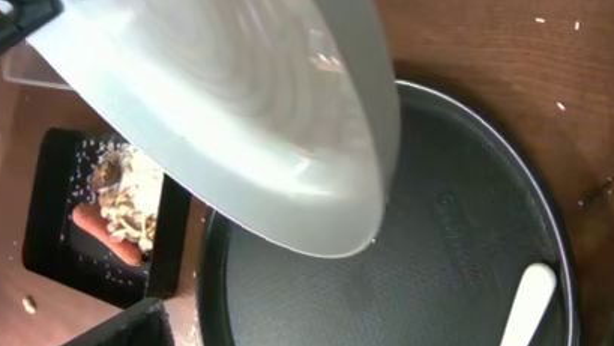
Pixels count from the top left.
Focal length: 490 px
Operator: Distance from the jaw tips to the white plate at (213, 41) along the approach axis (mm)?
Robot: 86 mm.
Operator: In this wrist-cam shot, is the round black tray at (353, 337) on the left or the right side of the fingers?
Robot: Left, I think.
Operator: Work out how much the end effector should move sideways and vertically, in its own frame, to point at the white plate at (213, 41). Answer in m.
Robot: The sideways and vertical offset from the gripper's axis to the white plate at (213, 41) is 0.055 m to the left and 0.037 m up.
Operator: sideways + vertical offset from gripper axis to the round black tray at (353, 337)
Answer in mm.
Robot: The gripper should go 25 mm to the left and 243 mm down.
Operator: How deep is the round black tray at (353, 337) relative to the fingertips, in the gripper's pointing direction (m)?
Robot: About 0.234 m, forward only.
